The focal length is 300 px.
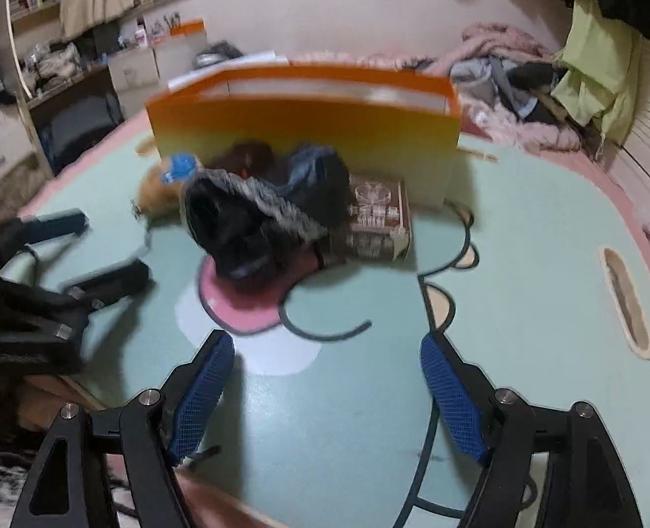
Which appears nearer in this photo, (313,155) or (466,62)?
(313,155)

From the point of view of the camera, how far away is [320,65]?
25.1 centimetres

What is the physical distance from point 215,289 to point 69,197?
0.769 ft

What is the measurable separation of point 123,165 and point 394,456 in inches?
13.26

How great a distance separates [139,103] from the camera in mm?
1170

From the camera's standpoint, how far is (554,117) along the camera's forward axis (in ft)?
2.137

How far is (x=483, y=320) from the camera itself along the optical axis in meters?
0.130

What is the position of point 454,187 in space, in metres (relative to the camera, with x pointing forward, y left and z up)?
(0.209, -0.098, 0.058)

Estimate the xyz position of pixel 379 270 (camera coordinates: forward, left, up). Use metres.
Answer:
(0.153, -0.028, -0.003)

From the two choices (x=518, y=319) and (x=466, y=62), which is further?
(x=466, y=62)

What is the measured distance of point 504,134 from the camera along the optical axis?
18.00 inches

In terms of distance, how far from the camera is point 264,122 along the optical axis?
7.00 inches

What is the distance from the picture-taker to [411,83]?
234 mm

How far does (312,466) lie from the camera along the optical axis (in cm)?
8.9

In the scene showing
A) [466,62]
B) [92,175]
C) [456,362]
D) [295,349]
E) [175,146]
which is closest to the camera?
[456,362]

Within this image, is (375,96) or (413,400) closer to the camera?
(413,400)

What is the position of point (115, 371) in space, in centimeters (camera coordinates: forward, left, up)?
(10.9, 9.7, -5.0)

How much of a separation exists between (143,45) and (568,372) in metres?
1.685

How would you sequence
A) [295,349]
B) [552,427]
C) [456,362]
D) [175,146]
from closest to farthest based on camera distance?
[552,427] < [456,362] < [295,349] < [175,146]

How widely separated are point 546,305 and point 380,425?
0.113 meters

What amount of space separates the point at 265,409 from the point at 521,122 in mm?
960

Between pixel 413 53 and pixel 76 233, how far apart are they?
4.613 ft

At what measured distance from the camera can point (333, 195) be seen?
0.441ft
